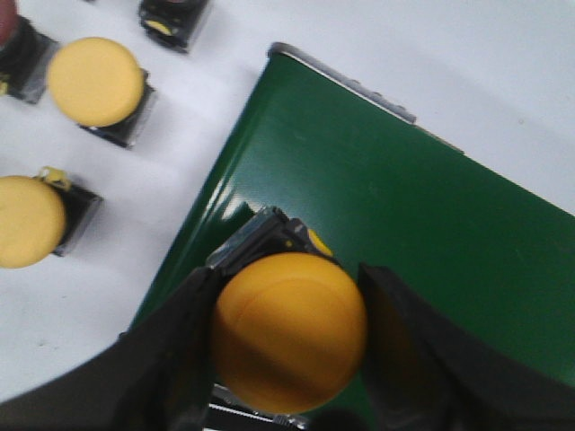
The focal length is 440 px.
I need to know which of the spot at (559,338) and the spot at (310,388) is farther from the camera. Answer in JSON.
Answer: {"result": "spot at (559,338)"}
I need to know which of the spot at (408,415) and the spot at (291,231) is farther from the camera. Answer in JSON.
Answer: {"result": "spot at (291,231)"}
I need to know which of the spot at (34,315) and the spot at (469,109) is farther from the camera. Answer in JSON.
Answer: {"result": "spot at (469,109)"}
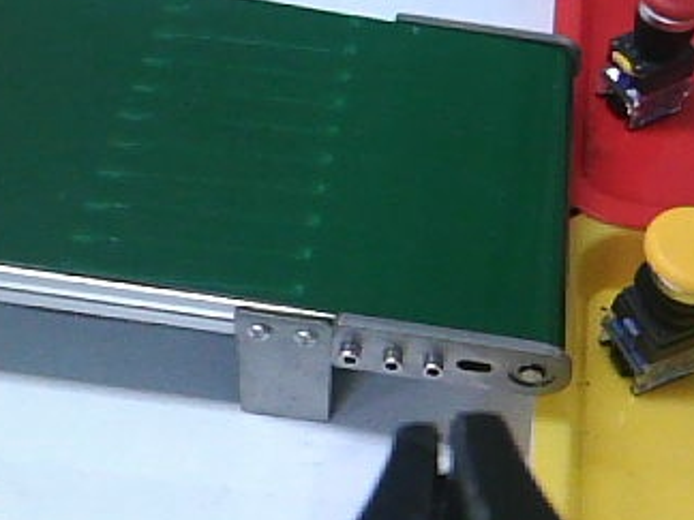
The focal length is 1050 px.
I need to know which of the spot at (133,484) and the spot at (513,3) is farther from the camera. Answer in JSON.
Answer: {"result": "spot at (513,3)"}
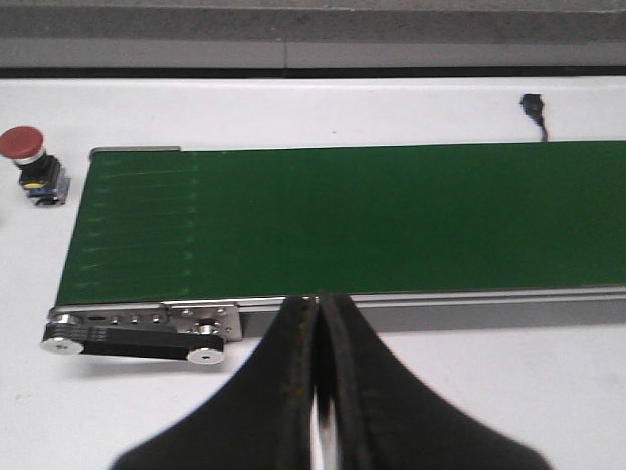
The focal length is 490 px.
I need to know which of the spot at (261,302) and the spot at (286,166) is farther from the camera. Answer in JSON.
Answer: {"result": "spot at (286,166)"}
